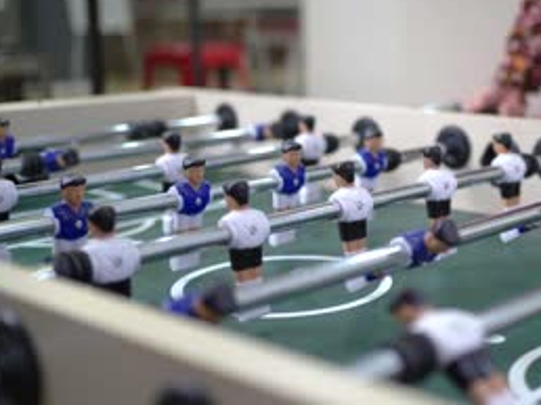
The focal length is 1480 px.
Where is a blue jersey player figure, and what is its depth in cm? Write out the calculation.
Pixel: (187, 208)
Edges: (179, 269), (196, 158)
Size in the image = √((196 - 179)² + (269 - 158)²) = 112 px
Actual size ≈ 10.1 cm
Depth = focal length · actual size / size in the image = 1480 · 10.1 / 112 = 133.5 cm
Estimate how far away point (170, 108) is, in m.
1.97
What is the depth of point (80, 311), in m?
0.92
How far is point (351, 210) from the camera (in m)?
1.26
